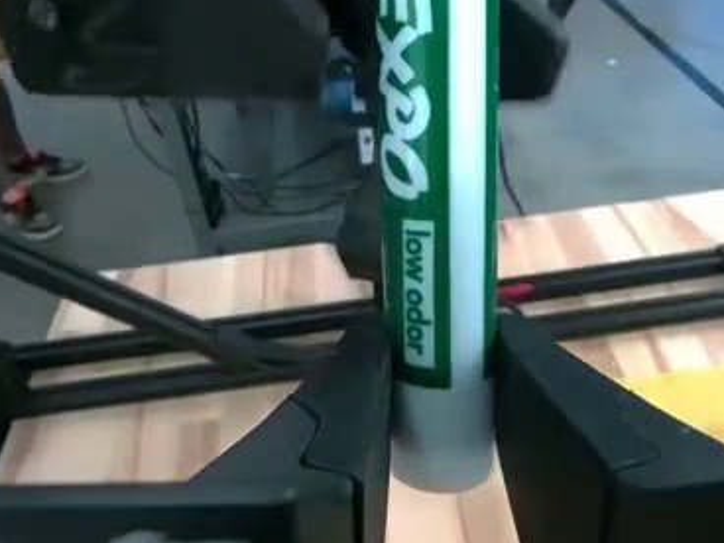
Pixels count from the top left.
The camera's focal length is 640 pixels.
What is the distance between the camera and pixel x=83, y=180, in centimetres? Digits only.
242.5

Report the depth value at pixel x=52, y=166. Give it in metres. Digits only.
2.437

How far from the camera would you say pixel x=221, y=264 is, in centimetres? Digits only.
71.2

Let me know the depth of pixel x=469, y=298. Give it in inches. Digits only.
3.6

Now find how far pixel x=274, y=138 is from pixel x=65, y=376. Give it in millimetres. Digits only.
1663

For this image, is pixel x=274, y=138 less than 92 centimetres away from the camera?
No.

